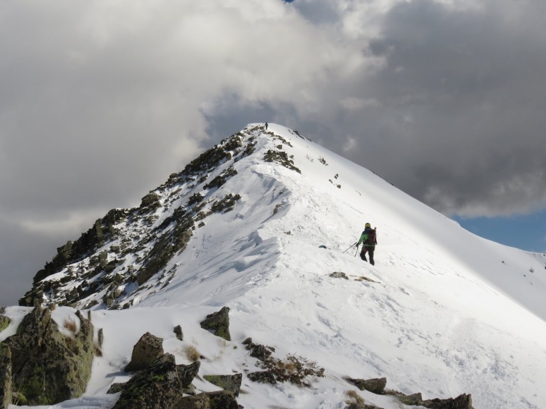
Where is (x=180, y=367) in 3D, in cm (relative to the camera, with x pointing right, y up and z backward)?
(-160, -281, -815)

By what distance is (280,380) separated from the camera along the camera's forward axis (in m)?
10.4

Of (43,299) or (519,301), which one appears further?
(43,299)

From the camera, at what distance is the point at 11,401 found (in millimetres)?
7402

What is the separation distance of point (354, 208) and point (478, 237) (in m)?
23.7

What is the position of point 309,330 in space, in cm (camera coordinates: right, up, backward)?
(115, -391, -1442)

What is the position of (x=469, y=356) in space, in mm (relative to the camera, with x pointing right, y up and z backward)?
(6348, -4912, -14788)

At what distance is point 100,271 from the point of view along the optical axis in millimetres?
42592

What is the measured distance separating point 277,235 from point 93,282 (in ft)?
75.5

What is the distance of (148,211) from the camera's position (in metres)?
53.1

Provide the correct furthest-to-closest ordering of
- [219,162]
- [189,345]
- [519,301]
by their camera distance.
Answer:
[219,162] > [519,301] > [189,345]

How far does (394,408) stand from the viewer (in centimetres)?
1037

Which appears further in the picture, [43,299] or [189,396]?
[43,299]

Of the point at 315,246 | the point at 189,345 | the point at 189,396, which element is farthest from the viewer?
the point at 315,246

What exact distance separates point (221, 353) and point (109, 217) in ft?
158

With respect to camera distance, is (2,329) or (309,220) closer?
(2,329)

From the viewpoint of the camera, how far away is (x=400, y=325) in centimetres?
1615

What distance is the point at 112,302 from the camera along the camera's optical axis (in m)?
32.4

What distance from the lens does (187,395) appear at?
766 cm

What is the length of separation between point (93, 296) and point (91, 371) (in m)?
30.7

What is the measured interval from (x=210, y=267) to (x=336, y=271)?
7353 millimetres

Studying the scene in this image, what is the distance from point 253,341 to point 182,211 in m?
32.9

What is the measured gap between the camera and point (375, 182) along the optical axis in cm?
5630
